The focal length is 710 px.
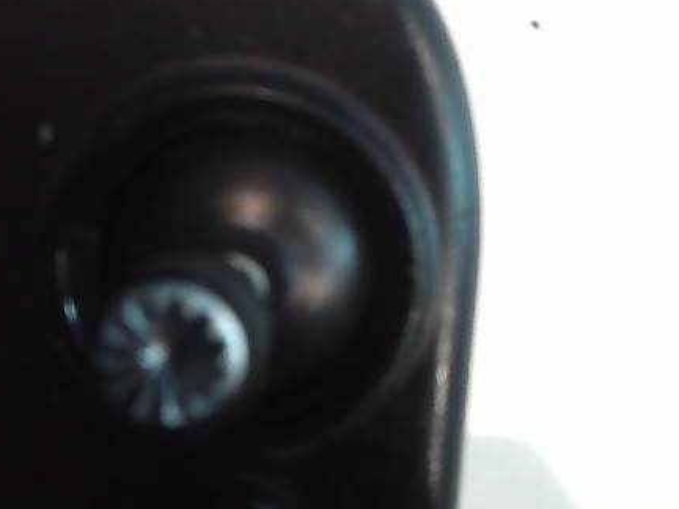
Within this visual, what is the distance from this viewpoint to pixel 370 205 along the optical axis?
61 millimetres

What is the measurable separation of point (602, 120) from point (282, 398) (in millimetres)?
58

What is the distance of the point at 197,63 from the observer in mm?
60

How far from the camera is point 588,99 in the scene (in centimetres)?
9.3

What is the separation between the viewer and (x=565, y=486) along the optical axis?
10.8cm

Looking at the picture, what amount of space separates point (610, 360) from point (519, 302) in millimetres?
16

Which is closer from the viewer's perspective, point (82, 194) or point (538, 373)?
point (82, 194)

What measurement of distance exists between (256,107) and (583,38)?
0.165 ft

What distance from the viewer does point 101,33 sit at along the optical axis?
6.1 centimetres

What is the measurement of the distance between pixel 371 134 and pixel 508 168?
1.59 inches

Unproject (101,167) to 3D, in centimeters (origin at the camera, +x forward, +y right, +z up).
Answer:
(6.1, -2.0, 0.7)

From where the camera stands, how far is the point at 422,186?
6.1 centimetres

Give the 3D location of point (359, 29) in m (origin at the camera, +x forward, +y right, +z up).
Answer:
(0.061, 0.002, 0.019)

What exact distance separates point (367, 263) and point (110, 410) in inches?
1.02

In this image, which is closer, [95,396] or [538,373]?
[95,396]

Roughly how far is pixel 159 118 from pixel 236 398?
0.025 m

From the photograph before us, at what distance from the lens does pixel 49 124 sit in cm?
6.1

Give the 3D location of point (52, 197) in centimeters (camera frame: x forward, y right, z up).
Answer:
(6.2, -2.5, 0.5)

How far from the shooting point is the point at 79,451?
2.56 inches

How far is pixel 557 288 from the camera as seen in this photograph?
0.100 metres
